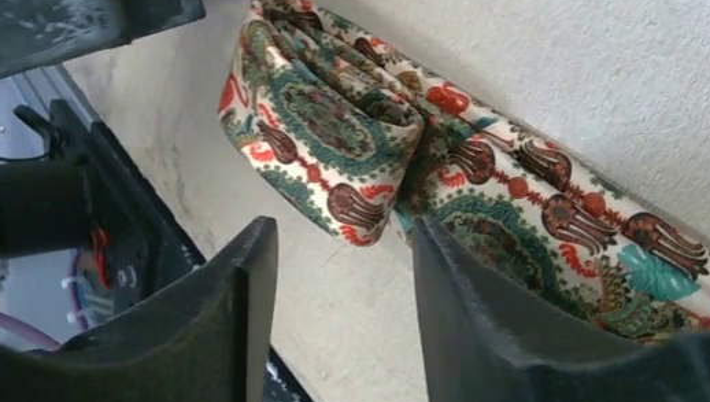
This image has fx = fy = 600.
[INFO] camera-to-point at (442, 47) distance: 17 cm
[INFO] the point at (573, 250) to the point at (62, 132) straight line: 42 cm
[INFO] 3D dist the point at (532, 312) to the point at (442, 47): 11 cm
[INFO] measured depth of the point at (568, 173): 15 cm
[INFO] true distance the point at (568, 173) to the point at (676, 225): 3 cm
